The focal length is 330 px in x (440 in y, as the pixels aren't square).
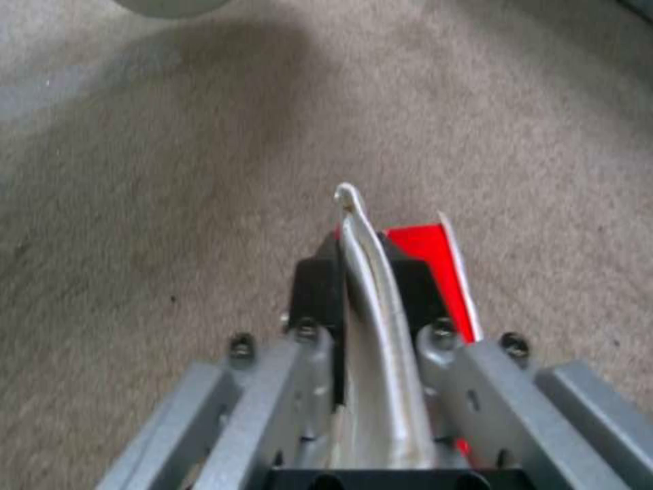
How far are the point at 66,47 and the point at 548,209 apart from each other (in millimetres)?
453

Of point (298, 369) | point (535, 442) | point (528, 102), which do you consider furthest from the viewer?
point (528, 102)

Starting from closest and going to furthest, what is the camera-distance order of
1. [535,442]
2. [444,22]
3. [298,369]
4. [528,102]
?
1. [535,442]
2. [298,369]
3. [528,102]
4. [444,22]

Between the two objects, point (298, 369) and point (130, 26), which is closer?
point (298, 369)

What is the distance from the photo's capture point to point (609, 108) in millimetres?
278

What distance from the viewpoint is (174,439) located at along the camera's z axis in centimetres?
6.6

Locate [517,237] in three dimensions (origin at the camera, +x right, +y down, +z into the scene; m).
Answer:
(0.120, -0.004, 0.211)

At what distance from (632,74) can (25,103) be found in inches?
21.62

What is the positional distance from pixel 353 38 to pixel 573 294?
0.27 metres

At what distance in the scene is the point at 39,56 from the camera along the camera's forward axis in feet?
1.08

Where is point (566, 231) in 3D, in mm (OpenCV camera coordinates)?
(152, -7, 212)

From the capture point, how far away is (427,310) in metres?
0.10

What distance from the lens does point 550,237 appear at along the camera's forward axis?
0.690 feet

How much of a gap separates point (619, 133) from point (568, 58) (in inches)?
3.68

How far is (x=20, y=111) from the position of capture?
290 mm

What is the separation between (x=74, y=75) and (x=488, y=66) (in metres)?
0.40

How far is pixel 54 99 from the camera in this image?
29.9 cm

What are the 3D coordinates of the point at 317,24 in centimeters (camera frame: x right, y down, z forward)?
(-1.3, -17.9, 35.7)

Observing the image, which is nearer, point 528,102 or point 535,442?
point 535,442

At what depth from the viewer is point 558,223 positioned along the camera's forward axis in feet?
0.71

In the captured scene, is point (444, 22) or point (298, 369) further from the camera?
point (444, 22)

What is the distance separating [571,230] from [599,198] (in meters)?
0.04

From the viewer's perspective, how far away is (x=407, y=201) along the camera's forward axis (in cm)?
22.9
